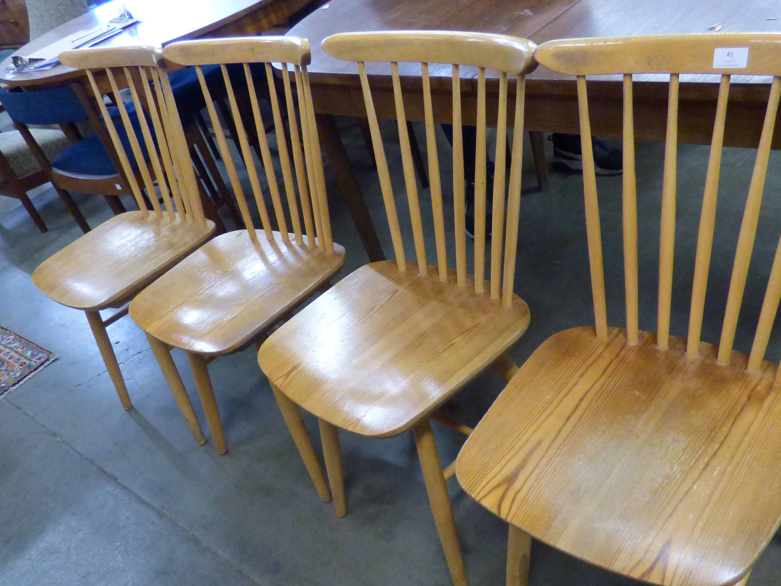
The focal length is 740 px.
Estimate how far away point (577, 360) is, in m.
1.020
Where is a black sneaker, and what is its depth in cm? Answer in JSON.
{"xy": [574, 154], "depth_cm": 218.1}
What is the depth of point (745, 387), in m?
0.934
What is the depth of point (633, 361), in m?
1.006
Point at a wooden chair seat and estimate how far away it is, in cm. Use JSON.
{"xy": [648, 455], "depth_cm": 88.3}
